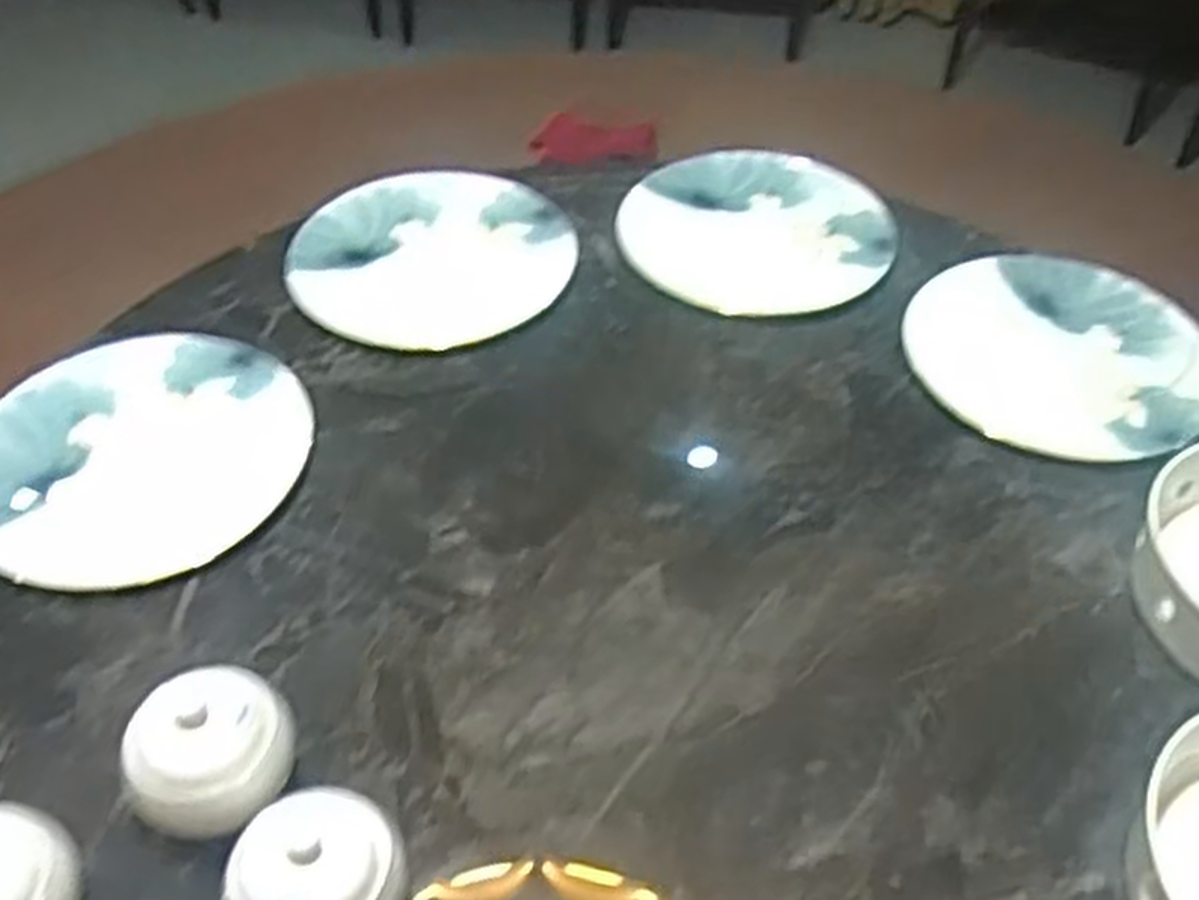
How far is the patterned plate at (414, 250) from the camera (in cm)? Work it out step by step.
Edge pixels: (283, 261), (579, 261)
Real size ~ 29.7 cm
Size in the image = 579 - 283 = 296 px
Focal length ~ 1170 px
Depth = focal length * real size / size in the image = 1170 * 29.7 / 296 = 117.4 cm
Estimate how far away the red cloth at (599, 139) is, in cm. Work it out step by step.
Edge pixels: (530, 140), (657, 139)
Real size ~ 14.7 cm
Size in the image = sqrt((657 - 530)**2 + (140 - 139)**2) = 127 px
Depth = focal length * real size / size in the image = 1170 * 14.7 / 127 = 135.4 cm
